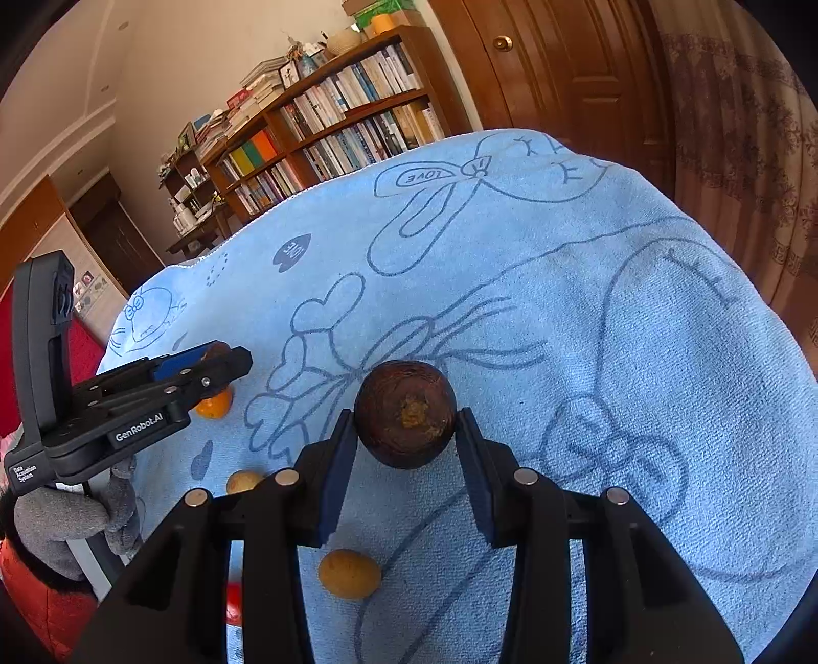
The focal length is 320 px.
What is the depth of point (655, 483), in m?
0.084
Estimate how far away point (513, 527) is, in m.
0.060
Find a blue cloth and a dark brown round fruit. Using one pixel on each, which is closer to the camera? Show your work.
Blue cloth: pixel (603, 342), depth ≈ 13.7 cm
Dark brown round fruit: pixel (404, 404), depth ≈ 11.3 cm
Compare the depths: 11.3 < 13.7
Closer: dark brown round fruit
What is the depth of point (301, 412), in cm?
19.9
